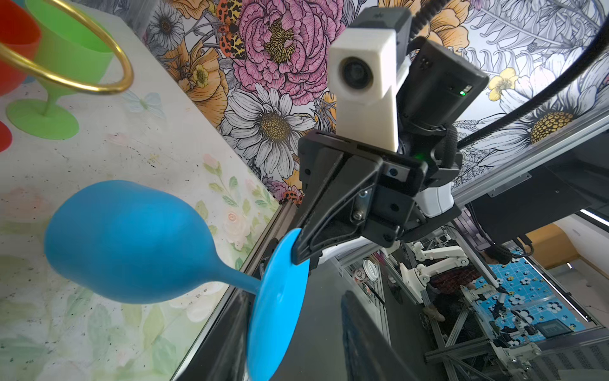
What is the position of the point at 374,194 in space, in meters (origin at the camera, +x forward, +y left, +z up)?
(0.164, -0.059, -0.008)

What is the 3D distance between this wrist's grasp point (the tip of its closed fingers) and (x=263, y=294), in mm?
15

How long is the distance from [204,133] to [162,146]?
152 millimetres

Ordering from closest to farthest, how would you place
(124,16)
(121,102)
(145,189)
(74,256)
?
(74,256)
(145,189)
(121,102)
(124,16)

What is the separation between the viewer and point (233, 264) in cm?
45.4

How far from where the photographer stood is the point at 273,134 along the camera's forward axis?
2.356ft

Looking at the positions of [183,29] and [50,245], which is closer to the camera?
[50,245]

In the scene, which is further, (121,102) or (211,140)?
(211,140)

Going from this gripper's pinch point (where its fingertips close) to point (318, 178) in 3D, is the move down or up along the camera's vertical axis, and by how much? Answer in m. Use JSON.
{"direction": "up", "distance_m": 0.054}

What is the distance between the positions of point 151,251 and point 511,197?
903 mm

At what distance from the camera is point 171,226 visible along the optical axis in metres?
0.14

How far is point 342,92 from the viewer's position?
0.14 m

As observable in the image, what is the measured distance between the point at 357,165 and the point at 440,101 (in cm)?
10.2

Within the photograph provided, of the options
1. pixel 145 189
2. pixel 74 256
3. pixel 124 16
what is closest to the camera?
pixel 74 256

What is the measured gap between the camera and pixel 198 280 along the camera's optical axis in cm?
14.6

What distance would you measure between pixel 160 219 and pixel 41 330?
0.772 feet

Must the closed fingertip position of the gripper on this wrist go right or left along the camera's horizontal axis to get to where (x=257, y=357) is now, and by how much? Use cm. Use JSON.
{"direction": "left", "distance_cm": 1.7}

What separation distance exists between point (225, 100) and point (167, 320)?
0.60 m

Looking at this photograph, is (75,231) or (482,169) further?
(482,169)

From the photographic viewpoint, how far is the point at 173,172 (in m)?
0.47

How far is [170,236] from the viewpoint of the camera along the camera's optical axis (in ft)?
0.47

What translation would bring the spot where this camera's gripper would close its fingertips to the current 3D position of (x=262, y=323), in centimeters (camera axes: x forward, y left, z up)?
(0.3, 1.5, -0.8)

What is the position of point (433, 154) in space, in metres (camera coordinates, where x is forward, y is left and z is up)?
(0.239, -0.153, 0.030)

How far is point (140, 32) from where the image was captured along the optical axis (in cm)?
69.4

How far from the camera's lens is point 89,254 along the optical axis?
13.5 cm

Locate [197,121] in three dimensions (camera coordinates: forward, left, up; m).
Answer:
(0.628, 0.291, 0.169)

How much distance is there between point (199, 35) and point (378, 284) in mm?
1125
